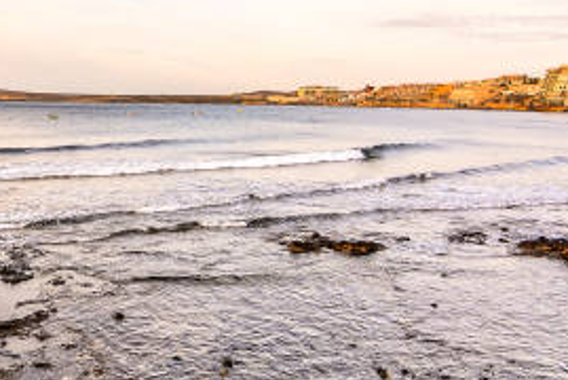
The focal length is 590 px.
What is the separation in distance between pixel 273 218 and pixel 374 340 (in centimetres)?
1045

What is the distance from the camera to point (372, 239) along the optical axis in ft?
57.5

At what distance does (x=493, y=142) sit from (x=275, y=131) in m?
24.2

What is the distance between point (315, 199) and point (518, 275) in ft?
36.6

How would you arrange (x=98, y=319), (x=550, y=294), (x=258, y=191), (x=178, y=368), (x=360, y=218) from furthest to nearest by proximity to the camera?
(x=258, y=191), (x=360, y=218), (x=550, y=294), (x=98, y=319), (x=178, y=368)

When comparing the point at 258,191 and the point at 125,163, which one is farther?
the point at 125,163

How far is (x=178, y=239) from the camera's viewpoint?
625 inches

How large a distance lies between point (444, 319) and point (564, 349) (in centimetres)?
180

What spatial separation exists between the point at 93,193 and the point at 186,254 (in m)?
9.89

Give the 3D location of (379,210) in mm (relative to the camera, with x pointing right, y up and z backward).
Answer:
(3279, -800, -22711)

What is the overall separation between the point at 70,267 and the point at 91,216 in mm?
5816

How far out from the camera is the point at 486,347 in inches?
387

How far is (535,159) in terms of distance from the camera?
46.8 metres

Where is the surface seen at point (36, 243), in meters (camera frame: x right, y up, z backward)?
(-6.38, -1.40, -14.32)

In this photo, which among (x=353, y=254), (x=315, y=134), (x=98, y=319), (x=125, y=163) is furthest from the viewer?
(x=315, y=134)

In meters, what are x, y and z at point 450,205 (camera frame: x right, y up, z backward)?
(6.16, -0.70, -24.50)

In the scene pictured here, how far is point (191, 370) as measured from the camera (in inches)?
315

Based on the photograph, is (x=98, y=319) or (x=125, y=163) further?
(x=125, y=163)

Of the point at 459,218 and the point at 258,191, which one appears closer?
the point at 459,218

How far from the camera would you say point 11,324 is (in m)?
8.95

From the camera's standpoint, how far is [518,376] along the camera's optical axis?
8800 millimetres

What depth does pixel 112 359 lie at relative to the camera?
8041 millimetres

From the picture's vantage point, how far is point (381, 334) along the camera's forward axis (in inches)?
394
